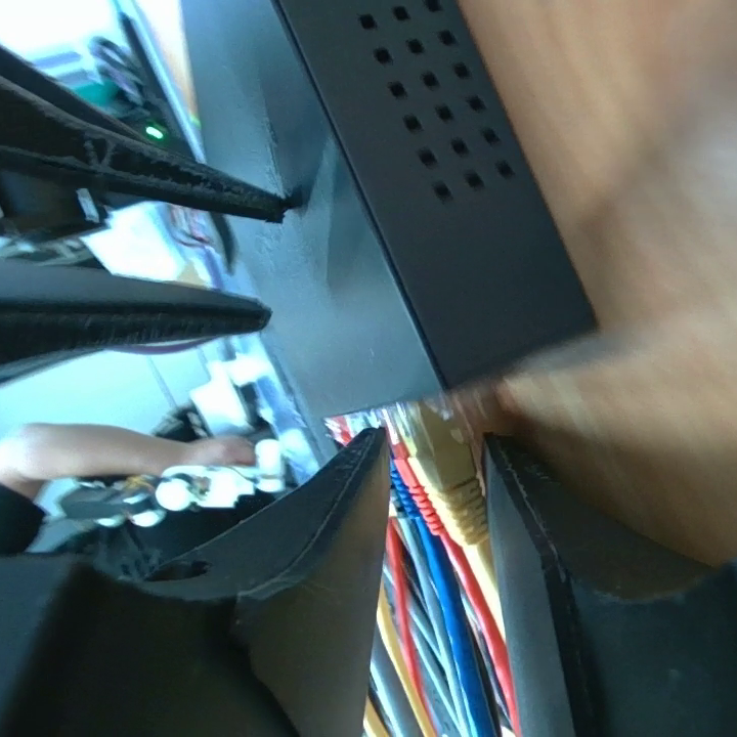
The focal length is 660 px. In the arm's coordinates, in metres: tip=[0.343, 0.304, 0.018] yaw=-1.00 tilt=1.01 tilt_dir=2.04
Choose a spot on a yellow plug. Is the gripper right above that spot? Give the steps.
Yellow plug: pixel (456, 477)
Where the gripper would land: (446, 442)
Offset right in the picture ~ 0.008 m
Offset up in the picture ~ -0.003 m
Picture right, in the arm's axes = (cos(yaw), sin(yaw)) = (cos(-1.00), sin(-1.00)) = (0.540, -0.841)
Picture up, in the arm's axes = (-sin(yaw), cos(yaw)) = (0.841, 0.540)
Move = offset right * picture right + offset up * picture up = 0.008 * (0.540, -0.841) + (-0.003) * (0.841, 0.540) = (0.002, -0.008) m
Goal = tip + move = (0.343, 0.304) + (0.002, -0.008) = (0.345, 0.296) m
Distance to move = sqrt(0.002**2 + (-0.008)**2) = 0.008 m
Lined up (within 0.02 m)? 0.008 < 0.02, so yes
